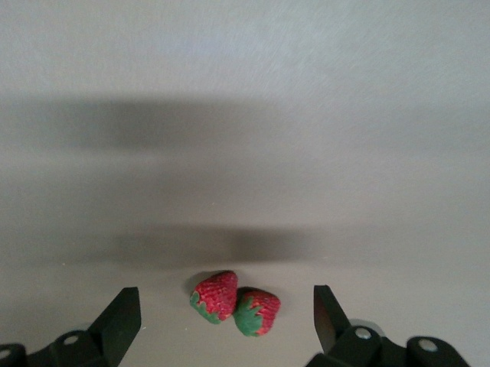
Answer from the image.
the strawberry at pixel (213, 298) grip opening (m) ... 0.036
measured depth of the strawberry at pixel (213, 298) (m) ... 0.209
